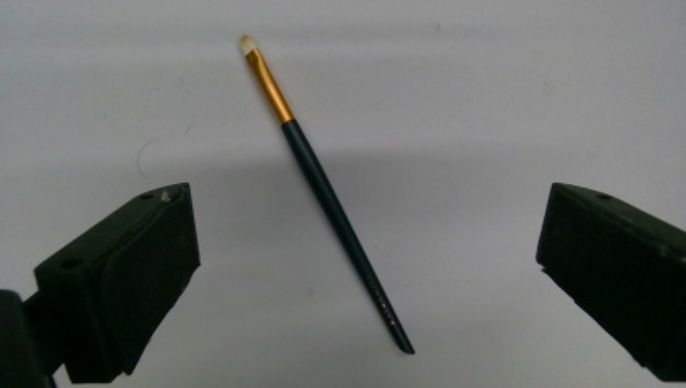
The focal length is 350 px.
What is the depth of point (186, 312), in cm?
13.7
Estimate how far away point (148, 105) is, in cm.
14.5
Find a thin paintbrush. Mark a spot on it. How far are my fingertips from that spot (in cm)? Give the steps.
Where the fingertips would meet: at (373, 217), depth ≈ 11.4 cm
Thin paintbrush: at (327, 194), depth ≈ 15.0 cm
Ahead = object depth - fingertip depth = 15.0 - 11.4 = 3.6 cm
Right of the fingertips ≈ -1.6 cm
Down from the fingertips ≈ -0.7 cm
Distance = √(ahead² + right² + down²) = √(3.6² + (-1.6)² + (-0.7)²) = 4.0 cm
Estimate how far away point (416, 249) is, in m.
0.156
